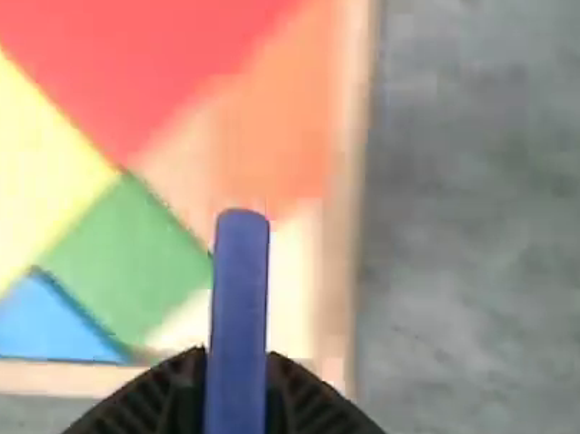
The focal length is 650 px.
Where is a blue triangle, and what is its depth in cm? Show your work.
Position in the image: (35, 322)
Edges: (39, 360), (43, 275)
Apparent size = √((43 − 39)² + (360 − 275)²) = 85 px
Real size ≈ 2.5 cm
Distance from the camera = focal length × real size / apparent size = 650 × 2.5 / 85 = 19.1 cm
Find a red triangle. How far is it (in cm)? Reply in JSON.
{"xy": [118, 36], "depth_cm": 17.1}
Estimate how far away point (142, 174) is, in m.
0.178
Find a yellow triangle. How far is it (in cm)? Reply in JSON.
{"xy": [10, 174], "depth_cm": 18.1}
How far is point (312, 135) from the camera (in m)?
0.175
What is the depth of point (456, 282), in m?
0.192
